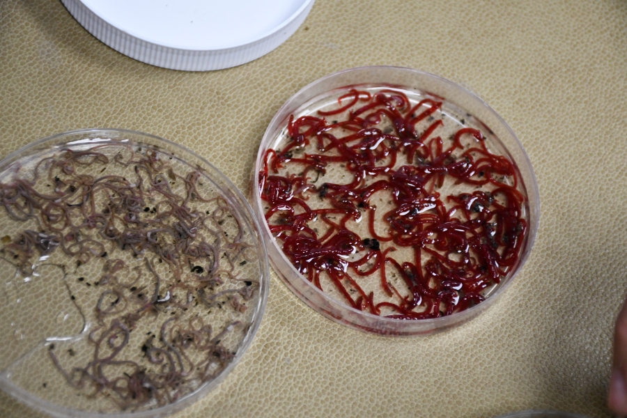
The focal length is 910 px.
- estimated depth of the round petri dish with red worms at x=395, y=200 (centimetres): 28
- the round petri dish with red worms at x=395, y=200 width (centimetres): 9
